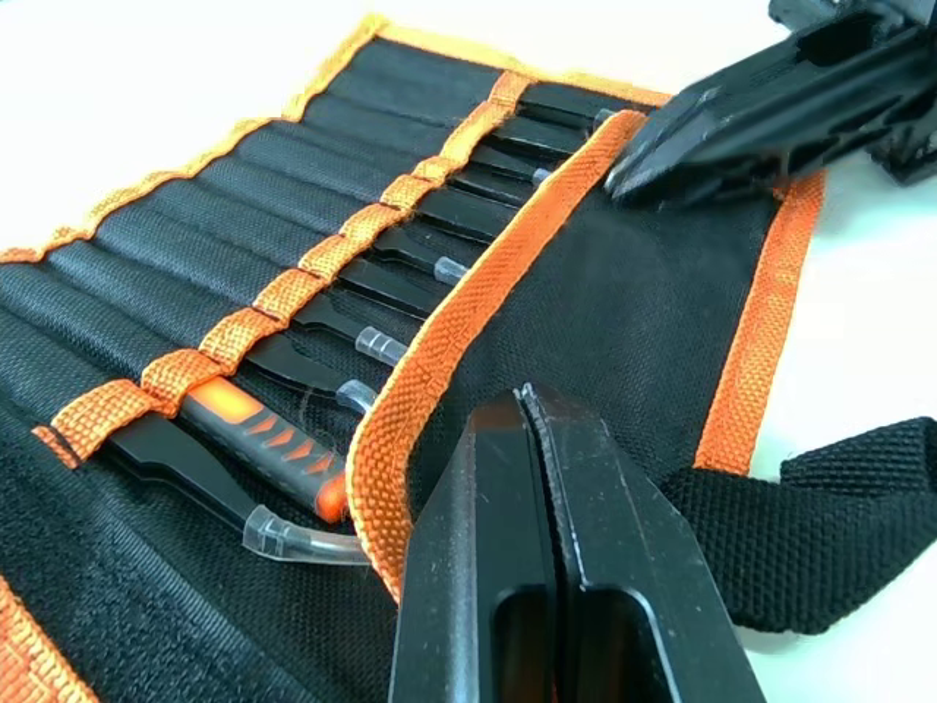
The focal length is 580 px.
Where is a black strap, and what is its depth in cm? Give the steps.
Pixel: (822, 498)
Edge pixels: (798, 455), (834, 624)
Size in pixels = sqrt((834 - 798)**2 + (624 - 455)**2) = 173 px
Actual size ~ 2.7 cm
Depth = focal length * actual size / size in pixels = 580 * 2.7 / 173 = 9.1 cm
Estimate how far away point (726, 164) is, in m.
0.142
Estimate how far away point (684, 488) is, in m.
0.090
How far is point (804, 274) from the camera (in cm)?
13.5
